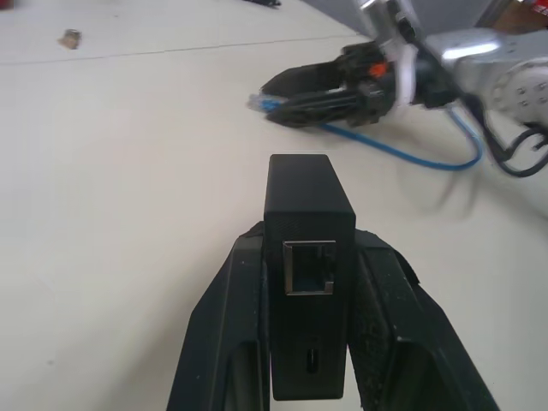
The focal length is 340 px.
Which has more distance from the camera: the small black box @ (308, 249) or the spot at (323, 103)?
spot at (323, 103)

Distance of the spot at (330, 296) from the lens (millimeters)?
74

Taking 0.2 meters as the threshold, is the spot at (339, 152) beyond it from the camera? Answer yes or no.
Yes.

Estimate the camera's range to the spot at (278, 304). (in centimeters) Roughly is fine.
8

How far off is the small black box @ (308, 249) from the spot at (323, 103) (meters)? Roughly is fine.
0.22

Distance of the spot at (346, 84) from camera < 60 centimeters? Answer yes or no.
Yes.

